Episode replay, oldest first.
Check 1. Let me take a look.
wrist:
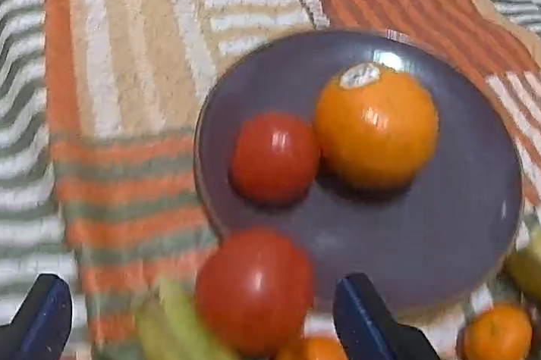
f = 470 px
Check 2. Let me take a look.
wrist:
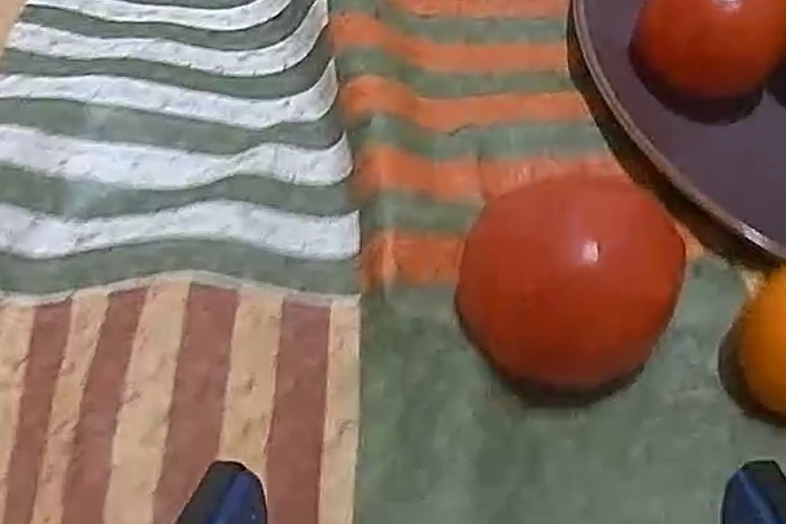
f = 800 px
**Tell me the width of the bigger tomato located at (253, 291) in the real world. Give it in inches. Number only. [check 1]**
1.8

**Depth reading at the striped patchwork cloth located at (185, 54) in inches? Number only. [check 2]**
9.4

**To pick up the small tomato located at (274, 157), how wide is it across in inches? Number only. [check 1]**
1.7

